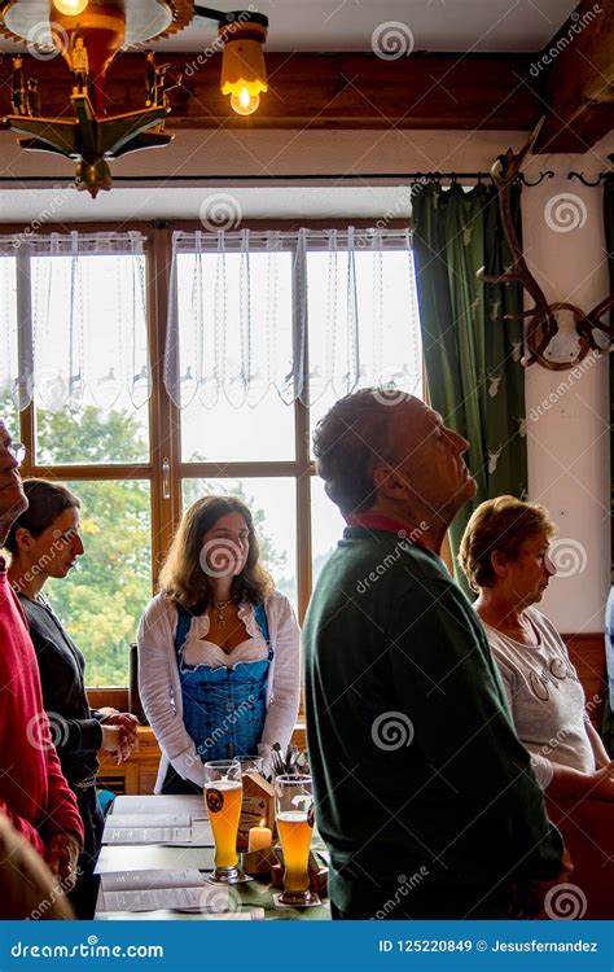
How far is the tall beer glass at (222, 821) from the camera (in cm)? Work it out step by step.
Opposite edges: (222, 760), (222, 882)
Physical size ≈ 22.3 cm
Size in pixels = 882 - 760 = 122 px
Focal length ≈ 1000 px
Depth = focal length * physical size / size in pixels = 1000 * 22.3 / 122 = 182.8 cm
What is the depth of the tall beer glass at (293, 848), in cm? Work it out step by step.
Opposite edges: (292, 774), (296, 907)
Physical size ≈ 22.6 cm
Size in pixels = sqrt((296 - 292)^2 + (907 - 774)^2) = 133 px
Depth = focal length * physical size / size in pixels = 1000 * 22.6 / 133 = 169.9 cm
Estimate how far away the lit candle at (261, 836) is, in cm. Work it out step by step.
Opposite edges: (262, 820), (262, 850)
Physical size ≈ 5.6 cm
Size in pixels = 850 - 820 = 30 px
Depth = focal length * physical size / size in pixels = 1000 * 5.6 / 30 = 186.7 cm
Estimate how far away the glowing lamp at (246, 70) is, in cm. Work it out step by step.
Opposite edges: (243, 11), (243, 117)
Physical size ≈ 22.7 cm
Size in pixels = 117 - 11 = 106 px
Depth = focal length * physical size / size in pixels = 1000 * 22.7 / 106 = 214.2 cm
